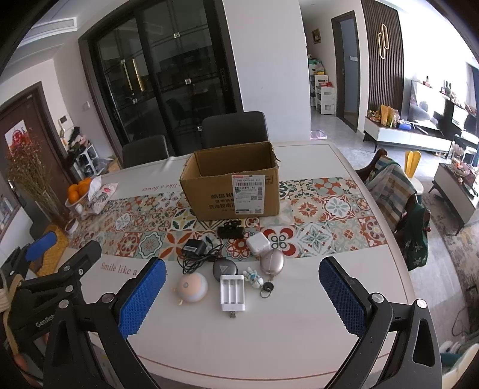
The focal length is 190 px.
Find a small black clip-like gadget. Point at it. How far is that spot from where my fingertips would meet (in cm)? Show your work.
Where the fingertips would meet: pixel (243, 257), depth: about 12.9 cm
Small black clip-like gadget: pixel (230, 230), depth: about 45.6 cm
Ahead = object depth - fingertip depth = 45.6 - 12.9 = 32.7 cm
Right of the fingertips: about -2.9 cm
Down from the fingertips: about 2.5 cm
Distance = sqrt(ahead^2 + right^2 + down^2) = sqrt(32.7^2 + (-2.9)^2 + 2.5^2) = 32.9 cm
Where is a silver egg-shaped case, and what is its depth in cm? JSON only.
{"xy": [271, 260], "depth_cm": 37.1}
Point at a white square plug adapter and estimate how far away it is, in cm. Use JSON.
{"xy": [258, 242], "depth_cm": 41.0}
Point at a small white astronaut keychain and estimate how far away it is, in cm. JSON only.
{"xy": [254, 278], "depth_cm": 35.2}
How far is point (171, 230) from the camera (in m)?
0.521
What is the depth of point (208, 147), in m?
1.010
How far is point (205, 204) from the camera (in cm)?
47.4
